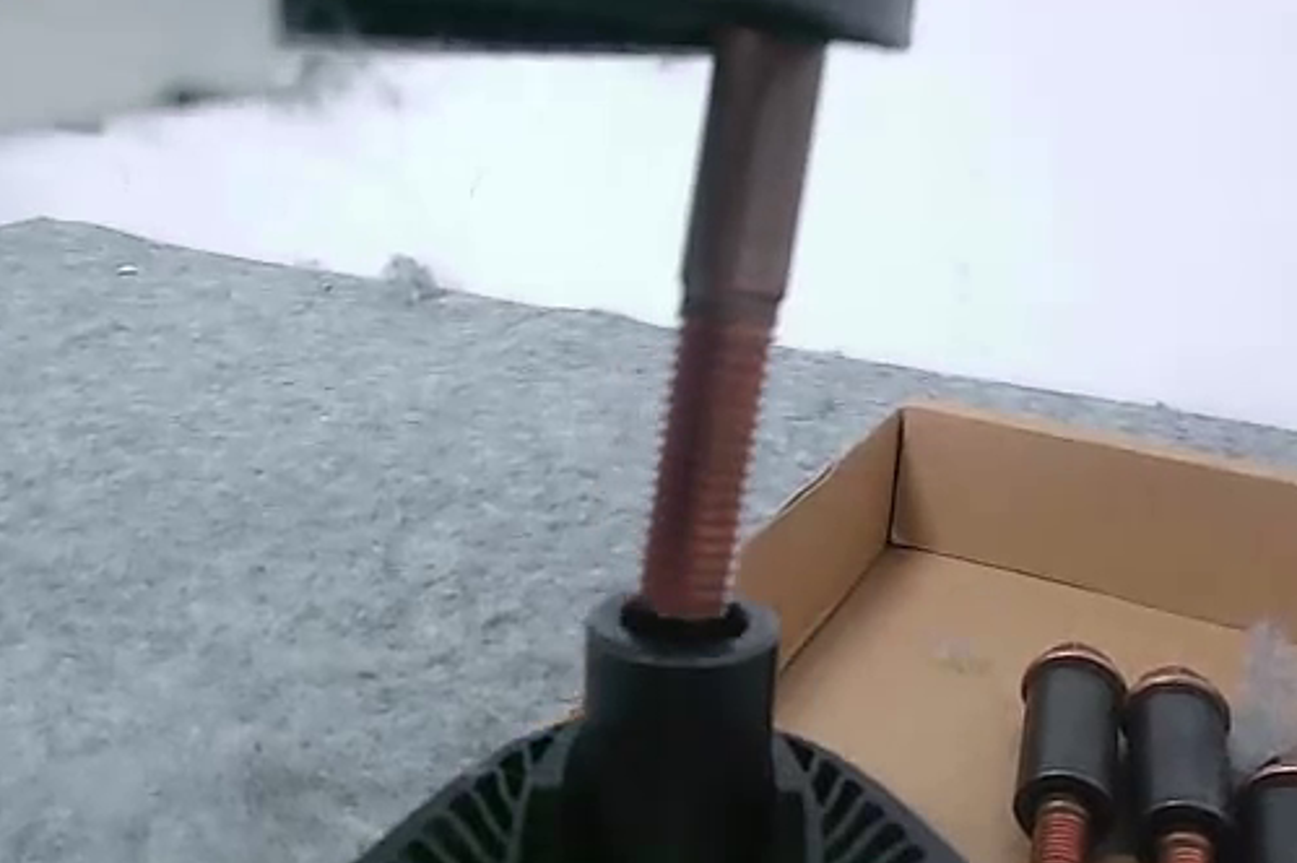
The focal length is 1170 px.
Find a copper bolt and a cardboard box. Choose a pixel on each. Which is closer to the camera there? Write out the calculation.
Copper bolt: pixel (762, 89), depth ≈ 9.0 cm
Cardboard box: pixel (970, 539), depth ≈ 29.7 cm
Depths: 9.0 < 29.7
Answer: copper bolt
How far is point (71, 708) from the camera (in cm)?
24.8
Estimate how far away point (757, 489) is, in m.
0.350
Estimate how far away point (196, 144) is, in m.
0.575
